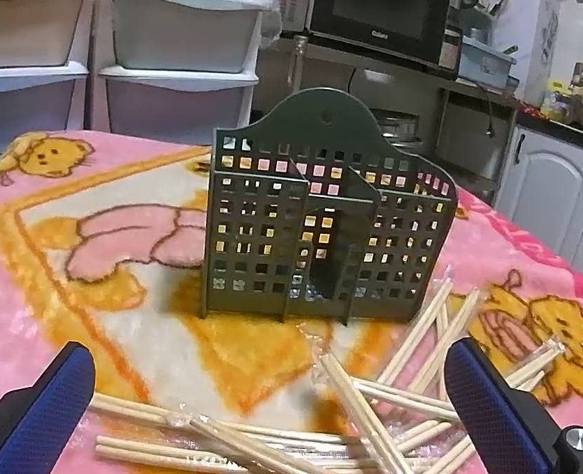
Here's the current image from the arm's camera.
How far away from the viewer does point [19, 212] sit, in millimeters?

390

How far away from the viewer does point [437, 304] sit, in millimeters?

359

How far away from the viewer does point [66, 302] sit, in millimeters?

281

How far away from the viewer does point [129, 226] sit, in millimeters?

409

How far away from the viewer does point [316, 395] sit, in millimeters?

252

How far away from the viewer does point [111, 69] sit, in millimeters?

707

